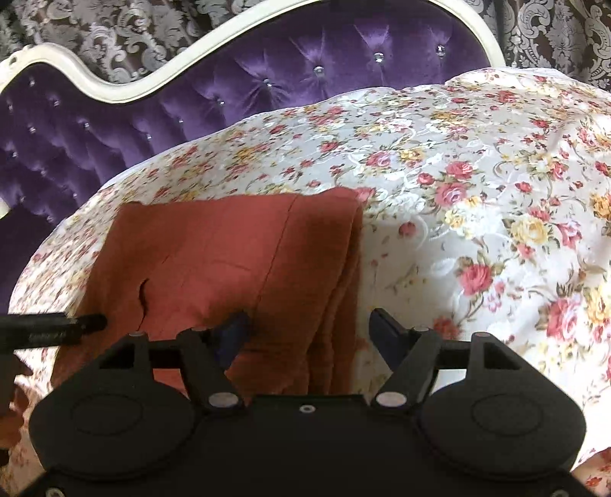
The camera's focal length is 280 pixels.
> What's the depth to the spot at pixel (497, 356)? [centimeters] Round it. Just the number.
7
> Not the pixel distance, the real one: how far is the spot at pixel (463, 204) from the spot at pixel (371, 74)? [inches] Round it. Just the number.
12
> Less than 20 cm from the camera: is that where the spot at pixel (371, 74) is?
No
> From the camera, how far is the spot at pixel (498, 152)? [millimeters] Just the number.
210
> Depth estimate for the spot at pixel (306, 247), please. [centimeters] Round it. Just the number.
17
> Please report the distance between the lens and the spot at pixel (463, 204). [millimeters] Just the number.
188
